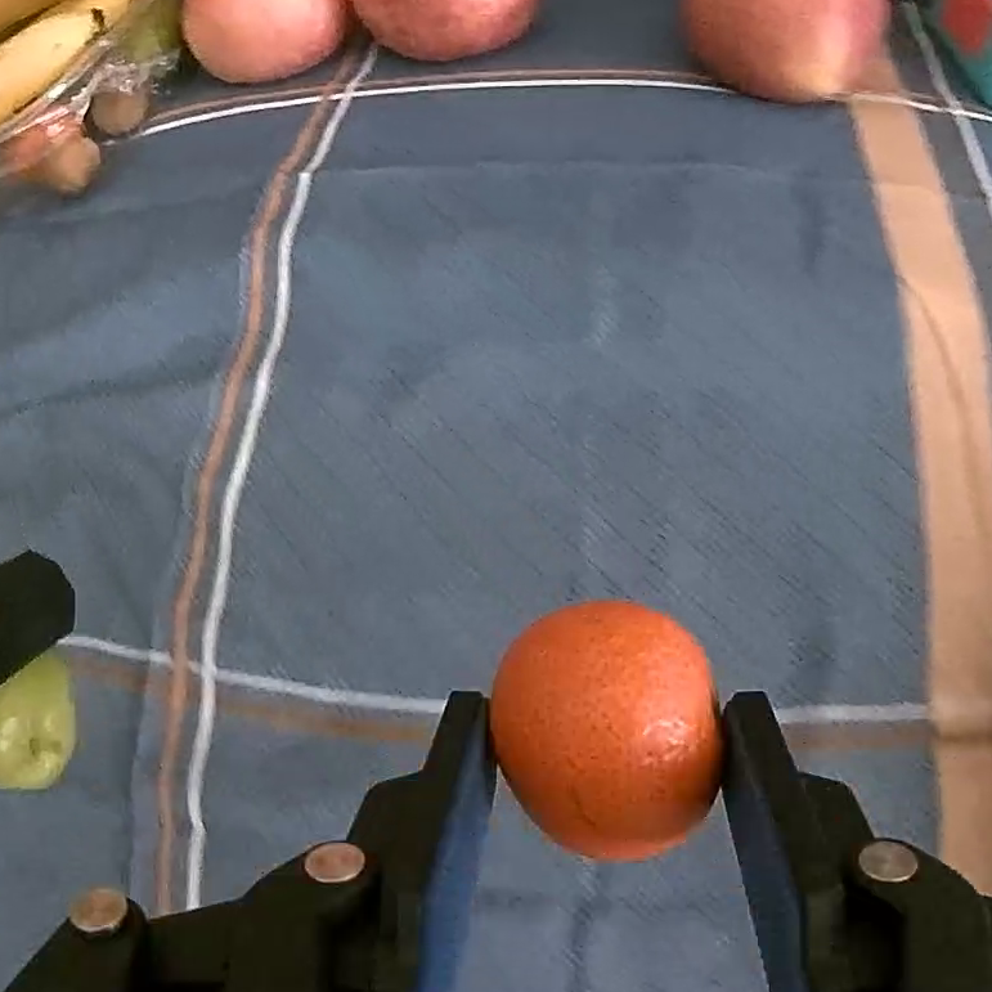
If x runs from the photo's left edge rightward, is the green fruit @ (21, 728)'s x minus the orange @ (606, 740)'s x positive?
No
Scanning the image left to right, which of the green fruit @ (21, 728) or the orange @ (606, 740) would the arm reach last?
The orange
